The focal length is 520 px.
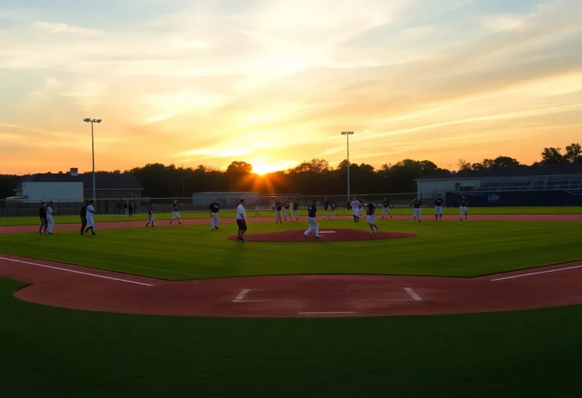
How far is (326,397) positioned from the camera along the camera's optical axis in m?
5.34

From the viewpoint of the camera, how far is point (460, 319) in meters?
8.84

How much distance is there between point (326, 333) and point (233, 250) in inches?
546

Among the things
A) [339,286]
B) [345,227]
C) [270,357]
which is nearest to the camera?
[270,357]

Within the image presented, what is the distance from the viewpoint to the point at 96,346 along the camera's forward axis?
748cm

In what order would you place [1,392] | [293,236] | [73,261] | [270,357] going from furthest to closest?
[293,236] → [73,261] → [270,357] → [1,392]

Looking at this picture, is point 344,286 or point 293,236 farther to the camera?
point 293,236

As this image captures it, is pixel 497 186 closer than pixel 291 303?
No

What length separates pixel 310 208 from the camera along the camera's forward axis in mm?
25812

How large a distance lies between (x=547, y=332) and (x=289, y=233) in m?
21.6

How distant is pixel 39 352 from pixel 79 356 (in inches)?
27.4

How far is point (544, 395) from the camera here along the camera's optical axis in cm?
530

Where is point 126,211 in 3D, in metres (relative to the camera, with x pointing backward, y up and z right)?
(-65.06, -1.52, -20.63)

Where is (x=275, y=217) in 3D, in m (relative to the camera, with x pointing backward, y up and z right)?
(-51.53, -1.89, -1.55)

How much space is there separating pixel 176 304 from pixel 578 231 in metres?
24.2

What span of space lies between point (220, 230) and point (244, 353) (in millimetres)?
27121

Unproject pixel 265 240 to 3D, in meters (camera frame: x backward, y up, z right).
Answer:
(-25.81, -2.08, -1.27)

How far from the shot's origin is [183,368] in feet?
20.7

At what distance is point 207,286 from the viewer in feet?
43.2

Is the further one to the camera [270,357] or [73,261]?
[73,261]

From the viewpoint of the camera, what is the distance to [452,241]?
77.3 ft

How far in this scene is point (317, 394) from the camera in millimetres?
5422

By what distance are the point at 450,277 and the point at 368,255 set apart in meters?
5.18
